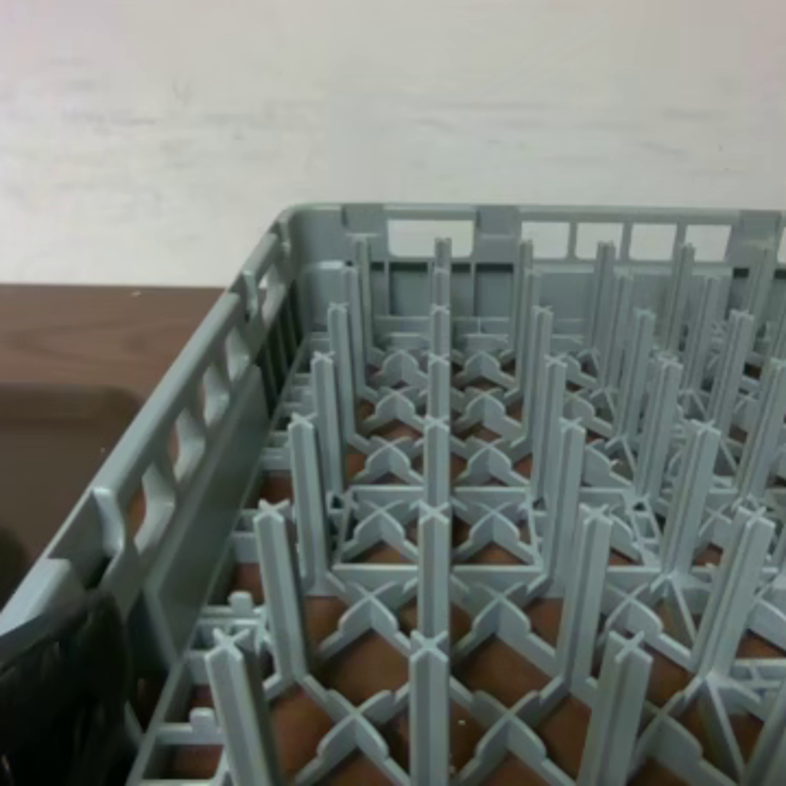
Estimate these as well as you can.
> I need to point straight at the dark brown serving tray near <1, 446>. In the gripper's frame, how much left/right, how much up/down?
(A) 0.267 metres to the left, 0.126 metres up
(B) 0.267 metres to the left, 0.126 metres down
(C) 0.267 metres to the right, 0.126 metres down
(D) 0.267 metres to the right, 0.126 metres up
(B)
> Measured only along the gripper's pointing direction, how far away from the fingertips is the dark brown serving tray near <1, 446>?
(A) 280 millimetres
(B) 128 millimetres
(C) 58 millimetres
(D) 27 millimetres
(A)
